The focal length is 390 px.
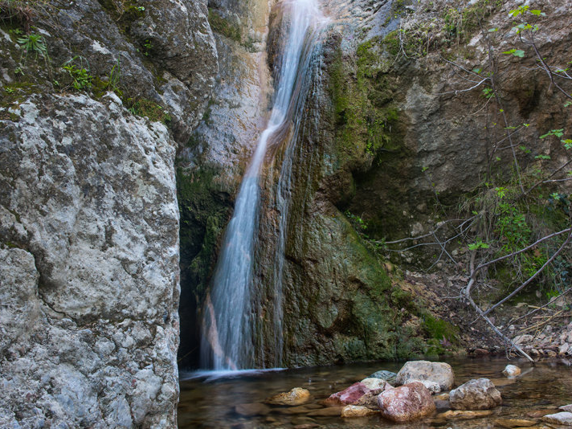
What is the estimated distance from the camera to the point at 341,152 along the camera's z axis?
19.1ft

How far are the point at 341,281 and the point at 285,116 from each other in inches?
143

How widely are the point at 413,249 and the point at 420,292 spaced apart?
0.98 metres

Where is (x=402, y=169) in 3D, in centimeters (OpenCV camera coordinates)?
(199, -78, 659)

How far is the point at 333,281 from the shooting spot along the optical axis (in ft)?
17.2

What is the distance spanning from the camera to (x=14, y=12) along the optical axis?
2388mm

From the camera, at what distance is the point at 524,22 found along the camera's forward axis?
5.63 metres

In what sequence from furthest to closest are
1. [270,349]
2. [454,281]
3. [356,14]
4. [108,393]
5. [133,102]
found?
1. [356,14]
2. [454,281]
3. [270,349]
4. [133,102]
5. [108,393]

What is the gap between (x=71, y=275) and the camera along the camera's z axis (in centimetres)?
210

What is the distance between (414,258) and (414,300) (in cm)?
123

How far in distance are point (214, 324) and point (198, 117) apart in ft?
9.92

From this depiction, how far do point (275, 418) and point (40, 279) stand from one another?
2.01m

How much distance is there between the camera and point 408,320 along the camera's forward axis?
17.5ft

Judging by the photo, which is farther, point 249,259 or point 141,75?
point 249,259

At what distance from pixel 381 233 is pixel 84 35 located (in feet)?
17.2

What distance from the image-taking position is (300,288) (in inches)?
208

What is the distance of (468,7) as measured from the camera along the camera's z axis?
617 centimetres

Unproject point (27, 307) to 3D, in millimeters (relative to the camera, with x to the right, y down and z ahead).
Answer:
(-1268, 456, 1916)

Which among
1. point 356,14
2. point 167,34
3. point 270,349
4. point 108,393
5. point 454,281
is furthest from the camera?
point 356,14

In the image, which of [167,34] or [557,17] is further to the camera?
[557,17]

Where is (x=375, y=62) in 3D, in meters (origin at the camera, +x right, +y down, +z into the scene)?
(1.52, -2.58, 6.52)

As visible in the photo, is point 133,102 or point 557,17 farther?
point 557,17

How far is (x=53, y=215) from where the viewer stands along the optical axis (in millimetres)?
2087
